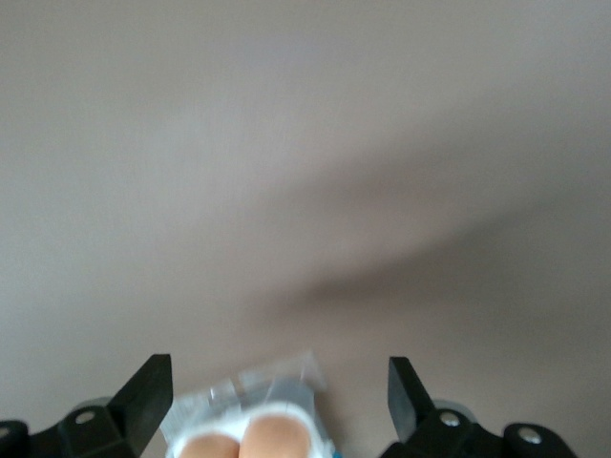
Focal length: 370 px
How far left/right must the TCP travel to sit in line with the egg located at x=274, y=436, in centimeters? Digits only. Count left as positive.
+0.9
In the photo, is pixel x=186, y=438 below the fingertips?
yes
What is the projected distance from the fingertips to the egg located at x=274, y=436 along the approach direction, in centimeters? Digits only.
4.8
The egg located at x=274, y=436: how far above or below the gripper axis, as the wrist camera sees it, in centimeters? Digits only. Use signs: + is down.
+7.0
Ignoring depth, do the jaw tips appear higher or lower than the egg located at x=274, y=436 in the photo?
higher
